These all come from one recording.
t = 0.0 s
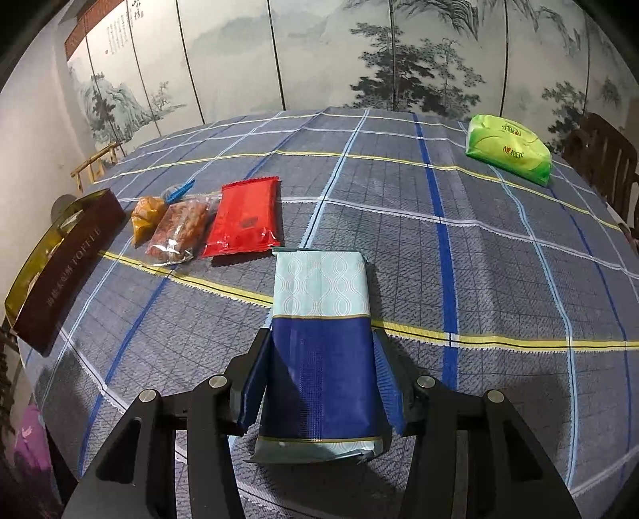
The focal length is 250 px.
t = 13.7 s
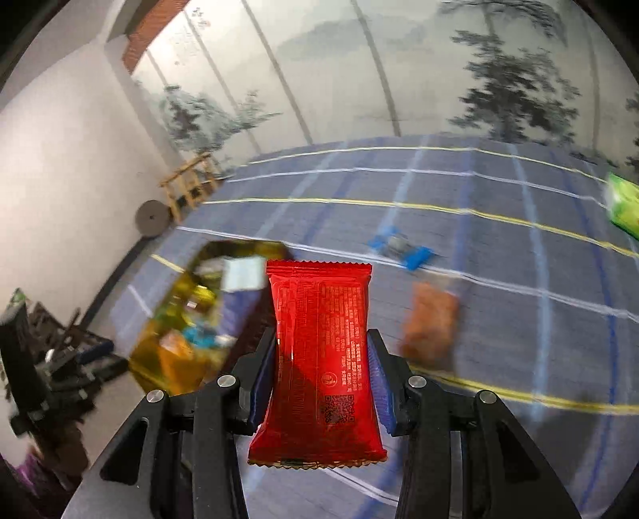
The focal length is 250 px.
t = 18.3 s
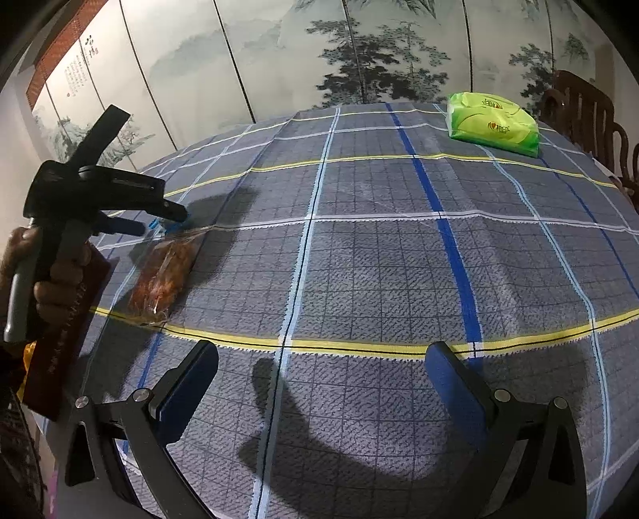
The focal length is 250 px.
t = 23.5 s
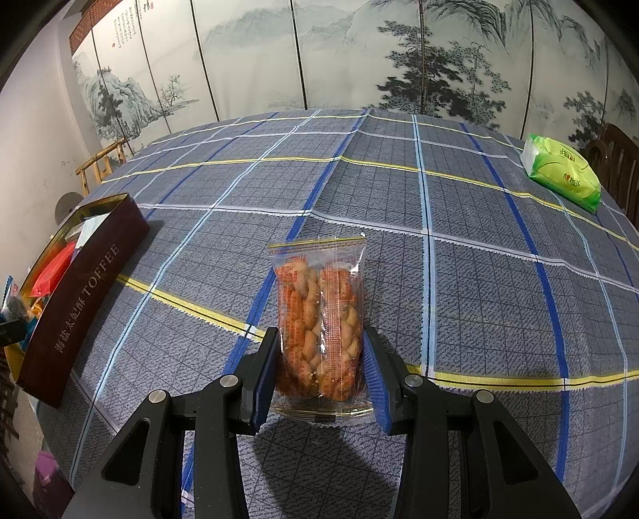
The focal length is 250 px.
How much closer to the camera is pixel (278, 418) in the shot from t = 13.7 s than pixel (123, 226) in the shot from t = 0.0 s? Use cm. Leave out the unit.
16.0
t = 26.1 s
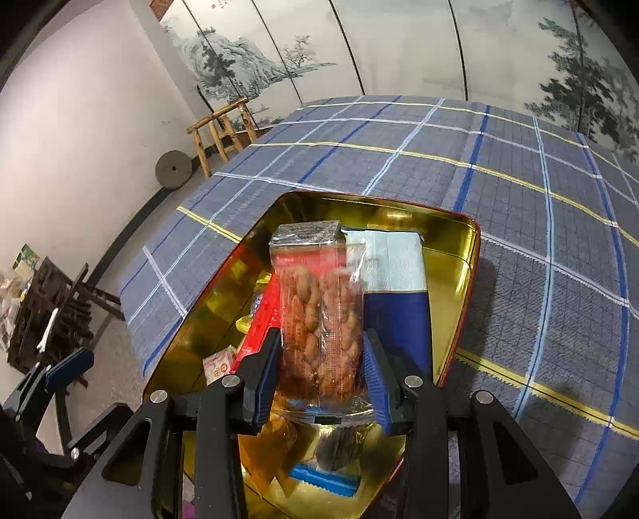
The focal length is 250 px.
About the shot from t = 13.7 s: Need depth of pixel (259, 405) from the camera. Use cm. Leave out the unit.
7.3
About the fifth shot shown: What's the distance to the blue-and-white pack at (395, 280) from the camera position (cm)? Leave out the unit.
15.2
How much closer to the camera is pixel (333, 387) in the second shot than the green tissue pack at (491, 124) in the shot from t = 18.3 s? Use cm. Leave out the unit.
12.1
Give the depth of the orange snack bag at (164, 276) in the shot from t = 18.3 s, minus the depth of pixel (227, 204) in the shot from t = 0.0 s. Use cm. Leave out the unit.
-4.4
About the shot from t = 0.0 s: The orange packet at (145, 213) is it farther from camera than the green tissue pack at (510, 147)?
No
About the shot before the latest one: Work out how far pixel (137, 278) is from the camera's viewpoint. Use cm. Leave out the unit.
18.0
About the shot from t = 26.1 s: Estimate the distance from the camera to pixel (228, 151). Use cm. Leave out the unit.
119.4
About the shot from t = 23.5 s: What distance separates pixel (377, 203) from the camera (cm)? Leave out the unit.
20.8
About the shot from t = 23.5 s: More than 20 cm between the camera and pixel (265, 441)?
No
